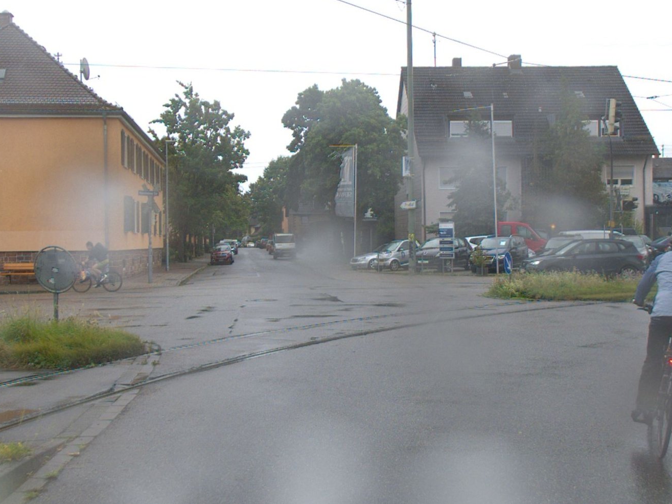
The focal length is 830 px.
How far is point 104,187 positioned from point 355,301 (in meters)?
17.0

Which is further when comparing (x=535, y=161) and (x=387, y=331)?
(x=535, y=161)

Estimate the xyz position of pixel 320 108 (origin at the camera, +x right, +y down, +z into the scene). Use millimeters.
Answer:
(-1051, -8920, 53726)

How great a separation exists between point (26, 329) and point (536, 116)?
154 ft

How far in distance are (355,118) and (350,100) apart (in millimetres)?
1127

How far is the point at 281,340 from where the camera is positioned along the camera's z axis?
12.8 m

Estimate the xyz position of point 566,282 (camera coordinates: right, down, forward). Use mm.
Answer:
(6381, 811, 23022)

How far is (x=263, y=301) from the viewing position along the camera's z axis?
20.9m

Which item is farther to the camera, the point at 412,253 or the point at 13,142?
the point at 412,253

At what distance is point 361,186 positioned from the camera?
5261 centimetres

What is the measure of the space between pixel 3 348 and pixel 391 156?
43.9m

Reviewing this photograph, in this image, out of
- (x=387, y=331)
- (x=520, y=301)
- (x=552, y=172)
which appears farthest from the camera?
(x=552, y=172)

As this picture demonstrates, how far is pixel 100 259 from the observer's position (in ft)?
93.6

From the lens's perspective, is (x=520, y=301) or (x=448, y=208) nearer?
(x=520, y=301)

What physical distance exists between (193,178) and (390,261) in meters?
22.1

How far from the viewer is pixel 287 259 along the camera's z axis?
74.0 meters

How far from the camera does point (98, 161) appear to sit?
111 ft

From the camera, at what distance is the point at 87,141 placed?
33778mm

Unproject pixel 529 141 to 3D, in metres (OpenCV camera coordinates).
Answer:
(13.13, -7.13, 56.20)

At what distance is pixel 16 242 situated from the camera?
33.5 metres

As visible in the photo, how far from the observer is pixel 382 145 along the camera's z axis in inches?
2003

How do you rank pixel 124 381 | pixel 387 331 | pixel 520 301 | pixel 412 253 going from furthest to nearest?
pixel 412 253
pixel 520 301
pixel 387 331
pixel 124 381

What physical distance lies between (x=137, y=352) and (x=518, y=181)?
47414mm
